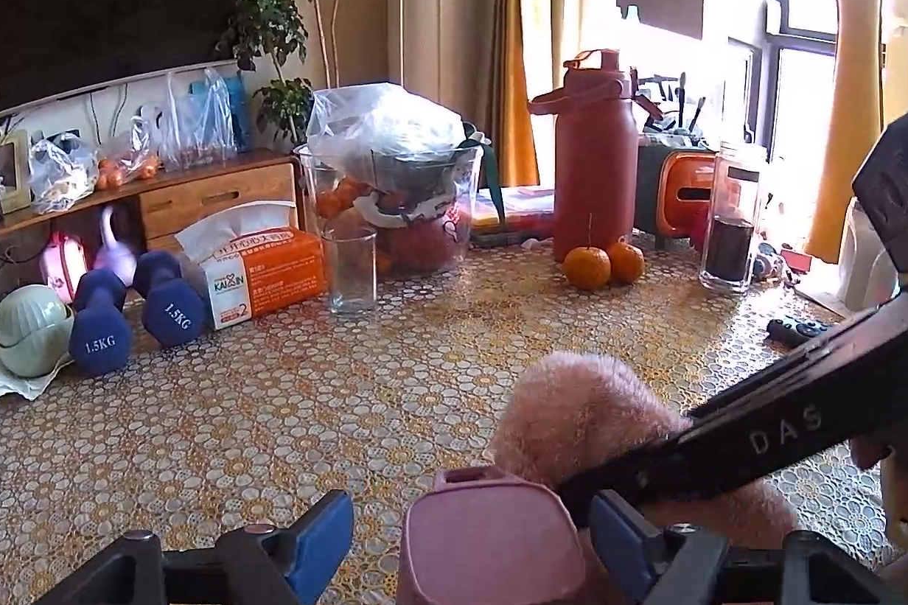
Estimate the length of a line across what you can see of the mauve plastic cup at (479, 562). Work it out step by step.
Actual size ≈ 5.3 cm
Edges: (399, 559), (588, 567)
Apparent size = √((588 - 399)² + (567 - 559)²) = 189 px
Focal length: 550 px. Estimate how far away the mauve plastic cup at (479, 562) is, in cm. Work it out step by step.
Distance = focal length · actual size / apparent size = 550 · 5.3 / 189 = 15.4 cm
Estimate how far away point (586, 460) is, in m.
0.190
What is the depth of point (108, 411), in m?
0.383
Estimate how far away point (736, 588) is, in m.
0.089
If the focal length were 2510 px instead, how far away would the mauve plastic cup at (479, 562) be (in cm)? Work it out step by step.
Distance = focal length · actual size / apparent size = 2510 · 5.3 / 189 = 70.4 cm
